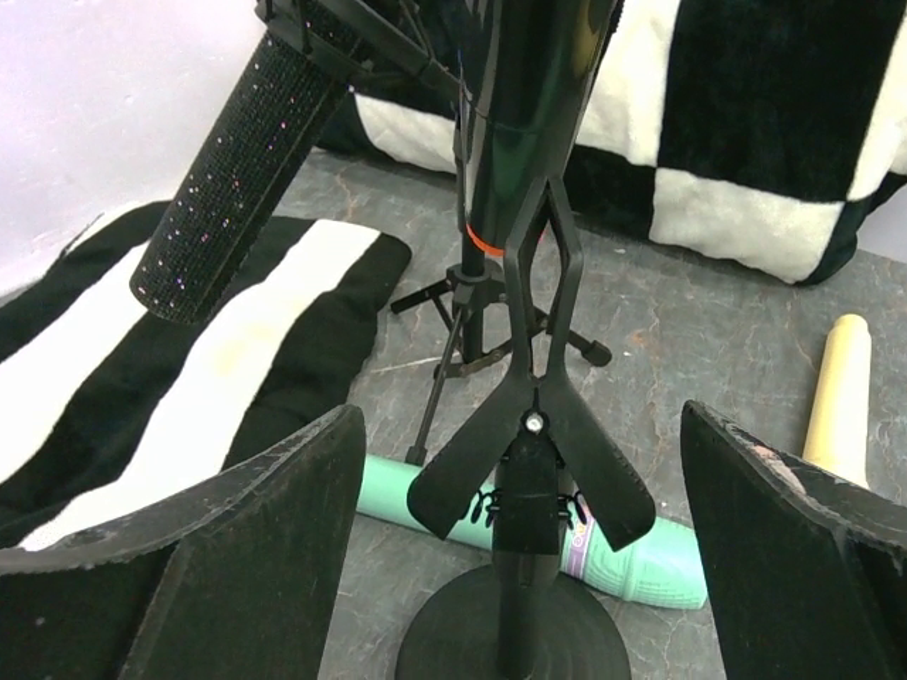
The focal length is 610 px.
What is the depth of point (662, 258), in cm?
56.8
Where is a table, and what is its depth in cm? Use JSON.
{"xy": [713, 326], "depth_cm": 50.0}
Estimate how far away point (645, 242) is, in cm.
58.8
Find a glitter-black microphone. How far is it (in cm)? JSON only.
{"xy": [234, 156], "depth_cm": 26.2}
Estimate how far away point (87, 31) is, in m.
0.49
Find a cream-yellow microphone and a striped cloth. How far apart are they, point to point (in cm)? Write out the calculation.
Cream-yellow microphone: at (841, 390), depth: about 41.1 cm
Striped cloth: at (132, 383), depth: about 37.2 cm
Gap across the image: about 45.3 cm
Depth gap = 41.1 - 37.2 = 3.9 cm
Total distance = sqrt(gap across the image^2 + depth gap^2) = sqrt(45.3^2 + 3.9^2) = 45.5 cm
